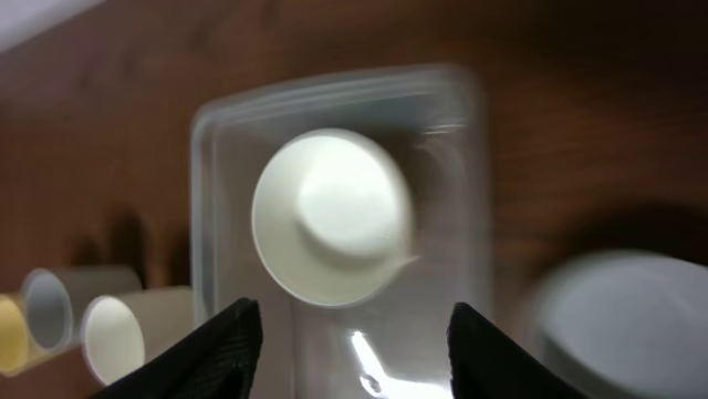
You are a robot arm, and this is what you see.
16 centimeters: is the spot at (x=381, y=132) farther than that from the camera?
Yep.
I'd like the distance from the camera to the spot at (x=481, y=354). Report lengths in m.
Measured from the camera, the spot at (x=481, y=354) is 0.072 meters away.
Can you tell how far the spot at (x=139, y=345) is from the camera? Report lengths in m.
In this image, the depth of the spot at (x=139, y=345) is roughly 0.315 meters.
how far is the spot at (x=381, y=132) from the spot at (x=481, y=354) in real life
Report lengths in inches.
A straight line from the spot at (x=481, y=354) to the spot at (x=381, y=132) would be 10.0 inches long.
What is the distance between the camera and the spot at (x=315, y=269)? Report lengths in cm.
Looking through the camera, the spot at (x=315, y=269) is about 27.3 centimeters away.
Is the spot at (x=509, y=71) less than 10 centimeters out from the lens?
Nope.
